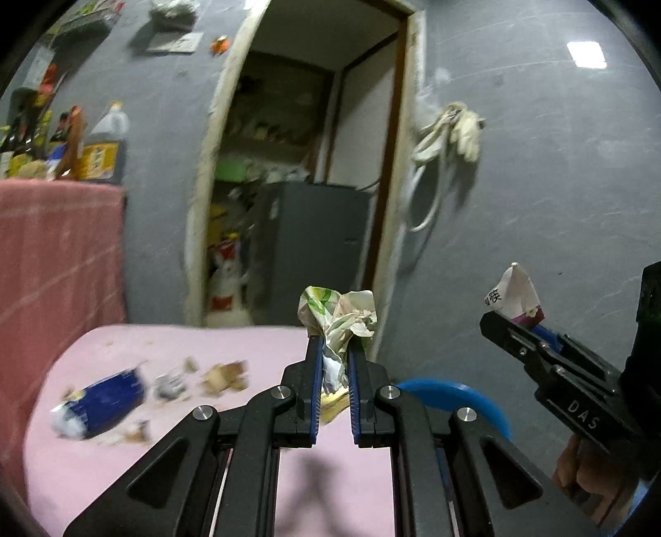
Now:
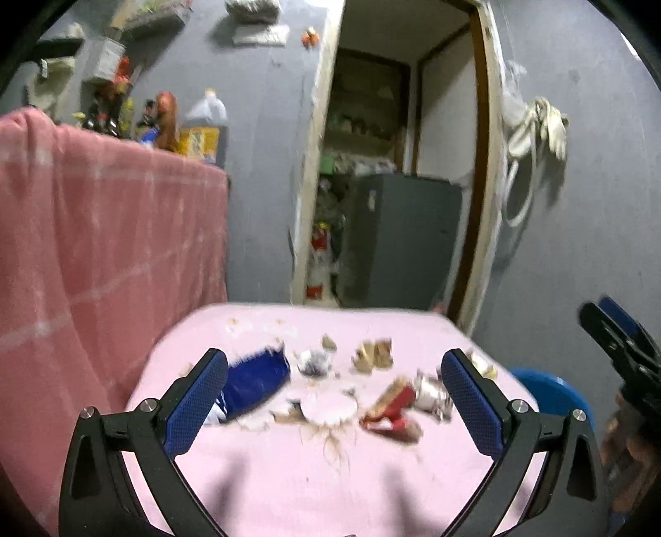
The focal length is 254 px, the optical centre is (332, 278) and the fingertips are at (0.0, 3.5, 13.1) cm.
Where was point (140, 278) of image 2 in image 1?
[30, 306]
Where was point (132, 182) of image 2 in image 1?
[17, 217]
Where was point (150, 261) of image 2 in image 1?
[39, 289]
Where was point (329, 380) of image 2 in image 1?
[180, 401]
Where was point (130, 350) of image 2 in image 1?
[27, 373]
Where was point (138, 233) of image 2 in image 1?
[25, 264]
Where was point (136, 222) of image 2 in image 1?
[22, 255]
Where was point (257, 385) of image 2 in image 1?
[110, 406]
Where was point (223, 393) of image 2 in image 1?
[86, 411]
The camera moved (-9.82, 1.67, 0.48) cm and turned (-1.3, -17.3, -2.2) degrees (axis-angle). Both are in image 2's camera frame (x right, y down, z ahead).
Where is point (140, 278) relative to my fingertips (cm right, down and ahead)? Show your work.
Match in image 1: (30, 306)
Lens distortion: too large to triangulate
Depth: about 23.8 cm
Right of the camera: about -22.8 cm
Down from the camera: about -0.1 cm
Offset = (right, down, depth) - fingertips = (-22.8, -0.1, 23.8) - (0.0, 3.5, 13.1) = (-22.8, -3.6, 10.7) cm
Is that point where the fingertips would close? no
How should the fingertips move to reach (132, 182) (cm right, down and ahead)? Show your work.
Match in image 1: (17, 217)
Lens distortion: too large to triangulate
Depth: about 18.9 cm
Right of the camera: about -20.8 cm
Down from the camera: about -10.1 cm
Offset = (right, down, depth) - fingertips = (-20.8, -10.1, 18.9) - (0.0, 3.5, 13.1) = (-20.8, -13.6, 5.8) cm
Is that point where the fingertips would close? no
